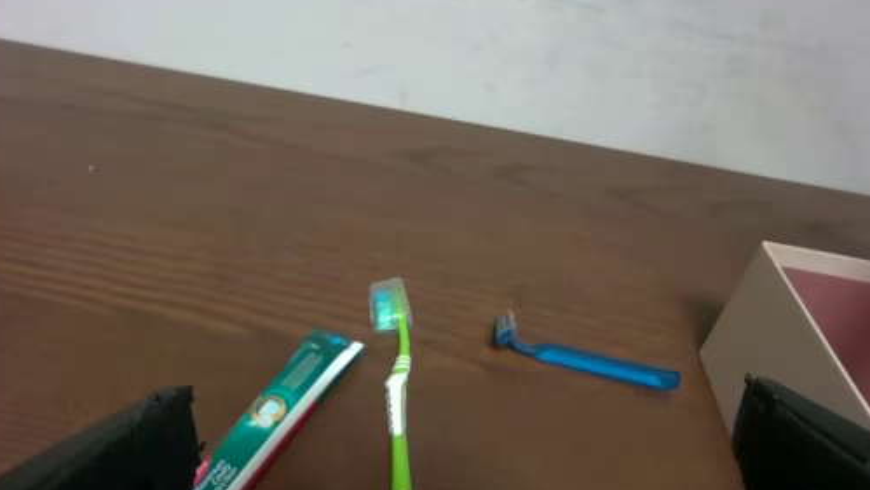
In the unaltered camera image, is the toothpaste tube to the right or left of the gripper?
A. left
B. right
A
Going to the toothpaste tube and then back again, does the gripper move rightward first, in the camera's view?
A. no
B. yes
A
